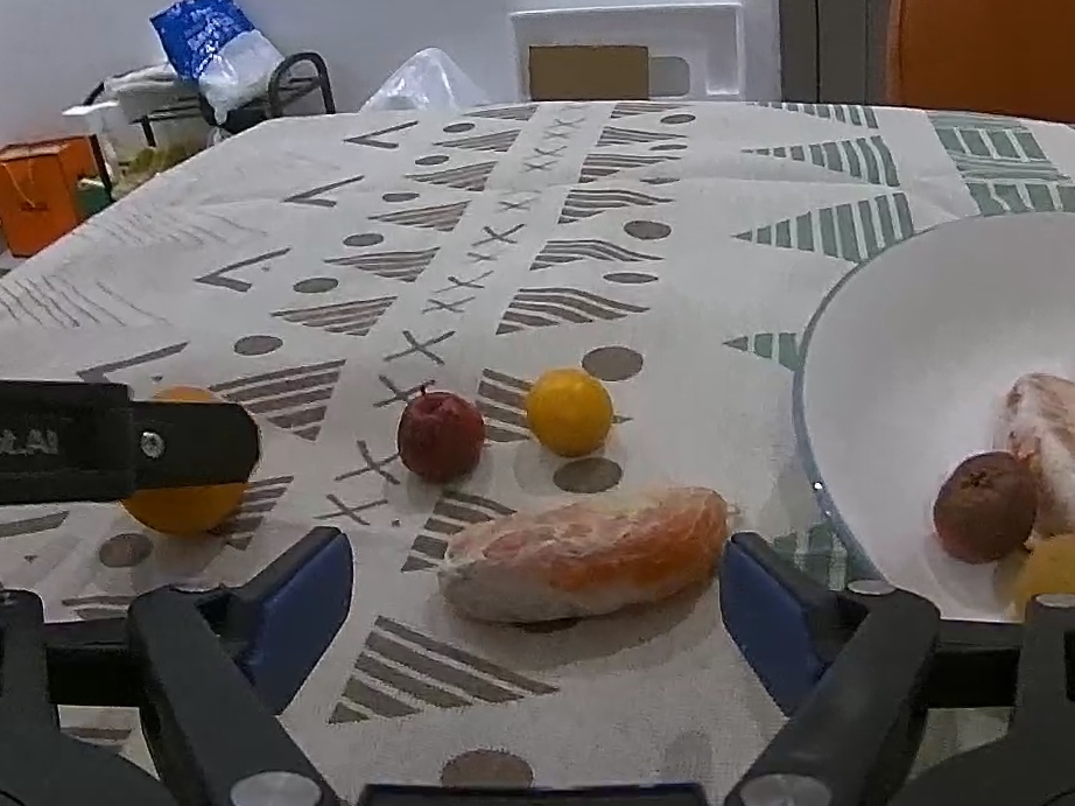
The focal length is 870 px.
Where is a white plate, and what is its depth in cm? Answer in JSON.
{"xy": [913, 352], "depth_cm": 22.4}
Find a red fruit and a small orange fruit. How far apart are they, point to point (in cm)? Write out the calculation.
Red fruit: at (440, 427), depth ~ 23.6 cm
Small orange fruit: at (161, 516), depth ~ 22.2 cm
Difference in the image plane ~ 8.1 cm
Depth difference = 23.6 - 22.2 = 1.4 cm
Total distance = sqrt(difference in the image plane**2 + depth difference**2) = sqrt(8.1**2 + 1.4**2) = 8.2 cm
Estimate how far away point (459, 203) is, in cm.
40.3
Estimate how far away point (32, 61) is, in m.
2.156
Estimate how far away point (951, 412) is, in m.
0.219
